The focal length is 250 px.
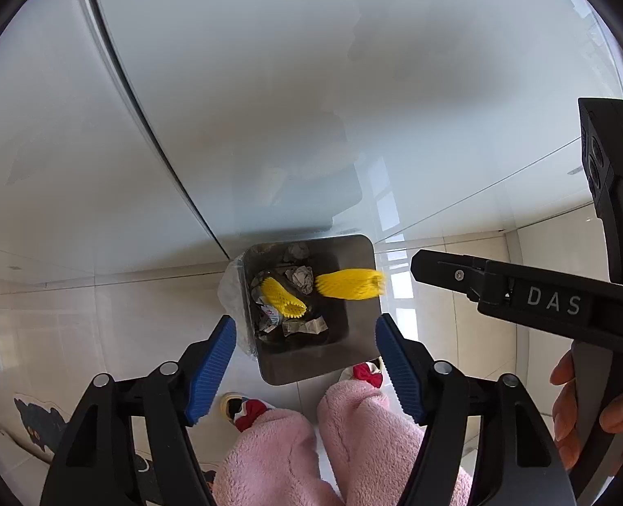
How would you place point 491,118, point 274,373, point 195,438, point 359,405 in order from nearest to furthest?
1. point 491,118
2. point 274,373
3. point 359,405
4. point 195,438

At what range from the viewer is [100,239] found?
0.799 feet

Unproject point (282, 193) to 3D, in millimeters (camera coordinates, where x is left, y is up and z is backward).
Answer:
(28, 57, -234)

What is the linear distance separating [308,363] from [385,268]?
0.44 meters

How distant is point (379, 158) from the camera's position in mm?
187

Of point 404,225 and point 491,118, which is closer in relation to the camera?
point 491,118

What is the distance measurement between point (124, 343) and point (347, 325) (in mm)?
590

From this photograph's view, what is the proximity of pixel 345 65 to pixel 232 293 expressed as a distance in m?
0.40

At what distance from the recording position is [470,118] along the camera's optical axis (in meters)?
0.13

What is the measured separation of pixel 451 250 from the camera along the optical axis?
2.591 ft

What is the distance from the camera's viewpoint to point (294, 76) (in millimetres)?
91

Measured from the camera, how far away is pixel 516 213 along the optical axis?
0.50 m

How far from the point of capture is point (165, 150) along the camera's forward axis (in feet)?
0.41

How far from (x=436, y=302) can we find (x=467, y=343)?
0.812 ft

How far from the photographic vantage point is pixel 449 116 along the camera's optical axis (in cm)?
12.8

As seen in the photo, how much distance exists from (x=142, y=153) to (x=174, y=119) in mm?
39

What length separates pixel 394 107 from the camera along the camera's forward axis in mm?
121

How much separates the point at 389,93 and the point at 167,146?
0.421 feet

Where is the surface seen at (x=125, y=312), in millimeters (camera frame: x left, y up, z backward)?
(501, -161, -526)

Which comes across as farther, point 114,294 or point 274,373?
point 114,294

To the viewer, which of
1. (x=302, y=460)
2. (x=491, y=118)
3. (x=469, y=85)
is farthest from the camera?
(x=302, y=460)

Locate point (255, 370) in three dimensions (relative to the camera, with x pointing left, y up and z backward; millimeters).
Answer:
(145, -305, -591)

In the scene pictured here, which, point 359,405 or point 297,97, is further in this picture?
point 359,405
